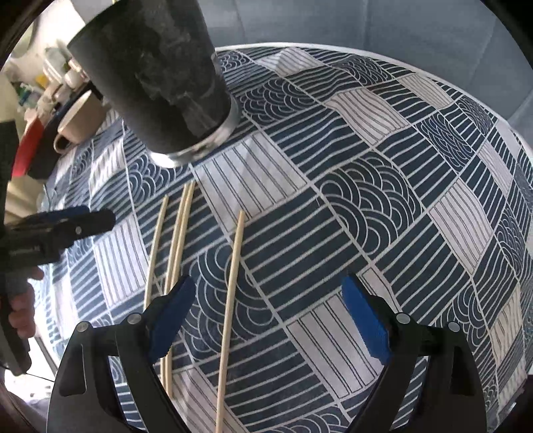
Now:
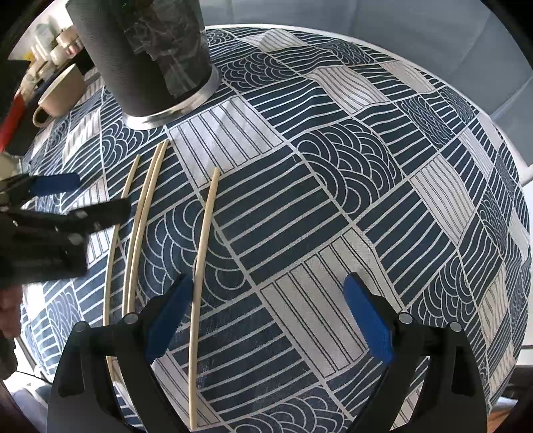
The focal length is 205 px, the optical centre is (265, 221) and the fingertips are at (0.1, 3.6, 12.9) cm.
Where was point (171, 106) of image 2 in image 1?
[194, 144]
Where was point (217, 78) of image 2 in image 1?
[237, 110]
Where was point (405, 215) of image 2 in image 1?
[422, 250]
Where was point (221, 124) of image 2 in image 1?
[245, 163]
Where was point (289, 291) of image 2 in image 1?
[312, 326]
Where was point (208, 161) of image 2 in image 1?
[235, 204]
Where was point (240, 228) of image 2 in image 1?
[269, 271]
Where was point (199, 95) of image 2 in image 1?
[221, 131]
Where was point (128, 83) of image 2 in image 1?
[146, 123]
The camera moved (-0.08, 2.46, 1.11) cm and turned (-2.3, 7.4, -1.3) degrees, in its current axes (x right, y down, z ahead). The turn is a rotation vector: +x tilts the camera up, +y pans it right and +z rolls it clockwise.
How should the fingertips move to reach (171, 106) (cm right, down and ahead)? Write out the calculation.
Same point in image 1: (194, 144)
Lens distortion: too large to triangulate
Depth ≈ 15.0 cm
Right of the camera ≈ -8.5 cm
Down from the camera ≈ -10.4 cm
From the fingertips = (right, down, depth) - fingertips = (-8.5, -10.4, 15.0) - (0.1, 3.6, 12.9) = (-8.6, -14.0, 2.1) cm
Between the fingers? no
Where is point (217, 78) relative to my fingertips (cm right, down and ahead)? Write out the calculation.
Same point in image 1: (237, 110)
Lens distortion: too large to triangulate
Depth ≈ 17.1 cm
Right of the camera ≈ -5.0 cm
Down from the camera ≈ -14.9 cm
From the fingertips = (right, down, depth) - fingertips = (-5.0, -14.9, 17.1) - (0.1, 3.6, 12.9) = (-5.1, -18.5, 4.2) cm
Between the fingers? no
